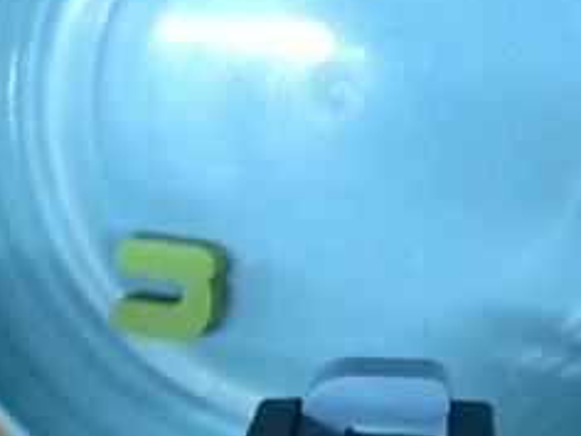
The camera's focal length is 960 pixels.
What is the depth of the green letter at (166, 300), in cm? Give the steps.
Real size ≈ 2.2 cm
Edges: (164, 335), (172, 240)
Size in the image = √((172 - 164)² + (335 - 240)²) = 95 px
Distance = focal length · real size / size in the image = 960 · 2.2 / 95 = 22.2 cm
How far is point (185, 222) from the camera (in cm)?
22.6
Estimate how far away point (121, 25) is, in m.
0.22
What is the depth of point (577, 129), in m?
0.22
